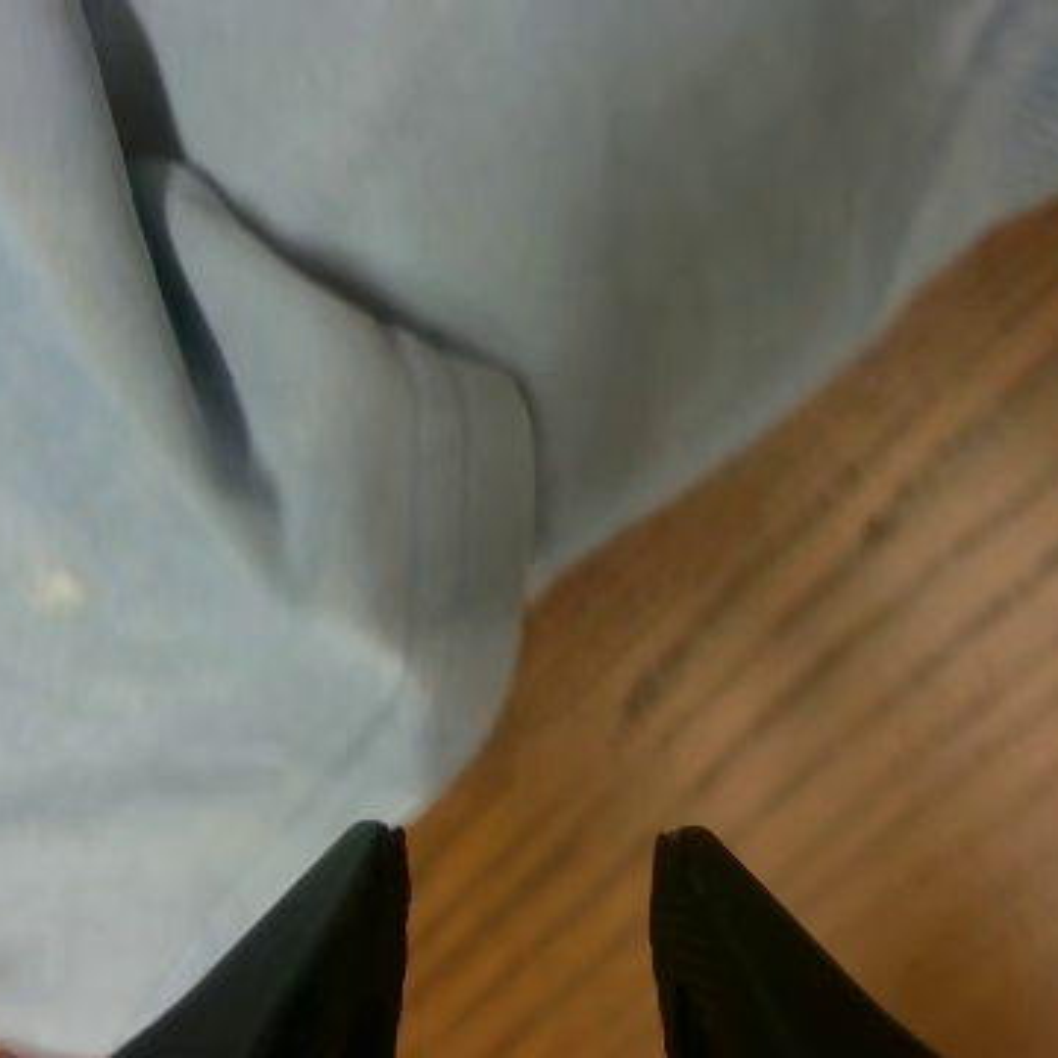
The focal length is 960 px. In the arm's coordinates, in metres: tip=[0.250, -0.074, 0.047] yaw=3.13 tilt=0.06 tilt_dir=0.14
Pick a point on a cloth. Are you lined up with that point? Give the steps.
Cloth: pixel (177, 324)
Where the gripper would land: (548, 597)
Gap right in the image ≈ -0.051 m
Gap up in the image ≈ 0.041 m
Image right, in the arm's axes = (cos(yaw), sin(yaw)) = (cos(3.13), sin(3.13)) = (-1.000, 0.012)
Image up, in the arm's axes = (-sin(yaw), cos(yaw)) = (-0.012, -1.000)
Move = gap right × image right + gap up × image up = -0.051 × (-1.000, 0.012) + 0.041 × (-0.012, -1.000) = (0.051, -0.042) m
New position = tip + move = (0.250, -0.074) + (0.051, -0.042) = (0.301, -0.116) m
Length of the move = √(0.051² + (-0.042)²) = 0.066 m
Lined up (within 0.02 m)? 0.066 ≥ 0.02, so no
